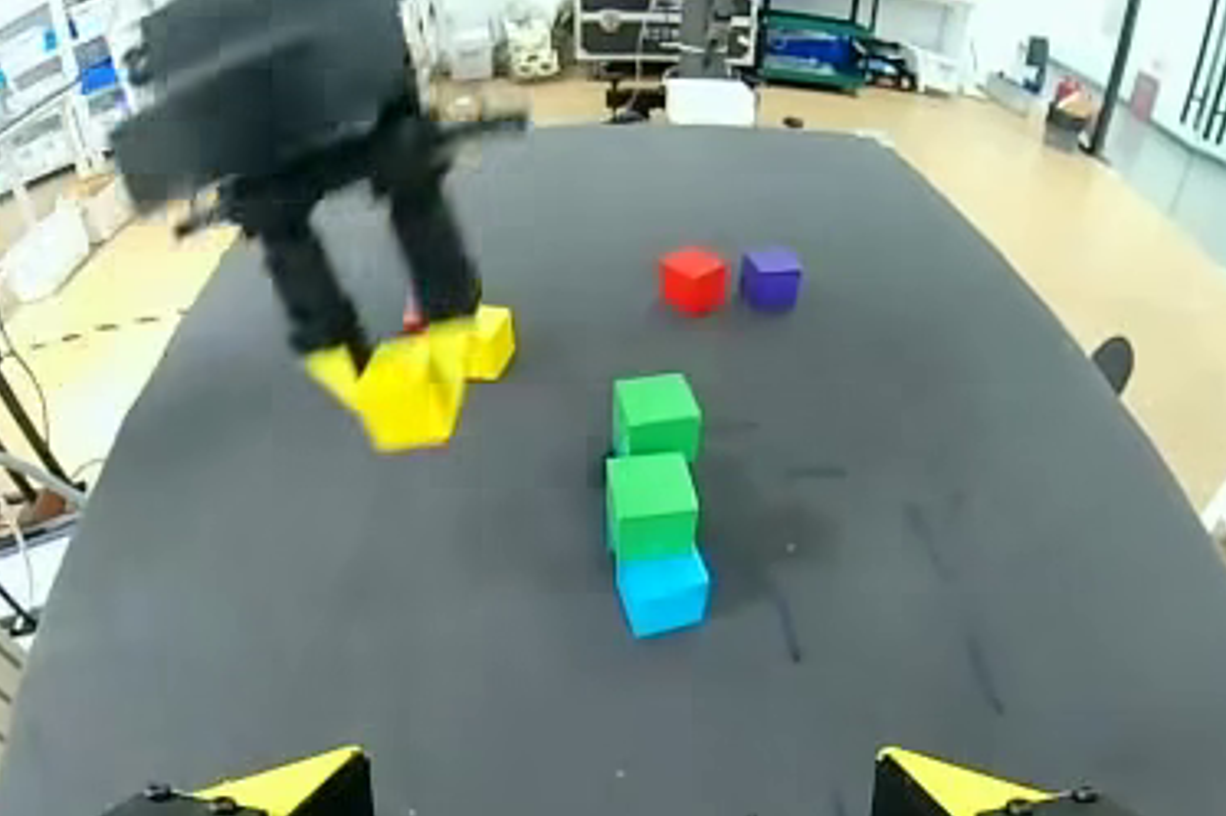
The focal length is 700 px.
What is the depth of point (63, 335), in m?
1.753
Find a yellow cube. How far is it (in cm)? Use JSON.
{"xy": [490, 352], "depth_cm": 37.0}
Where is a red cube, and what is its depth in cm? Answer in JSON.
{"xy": [696, 276], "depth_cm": 41.0}
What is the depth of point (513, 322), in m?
0.422
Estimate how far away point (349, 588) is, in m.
0.290
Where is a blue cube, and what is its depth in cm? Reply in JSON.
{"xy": [667, 591], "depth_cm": 26.4}
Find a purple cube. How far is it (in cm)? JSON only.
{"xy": [768, 270], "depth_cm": 42.0}
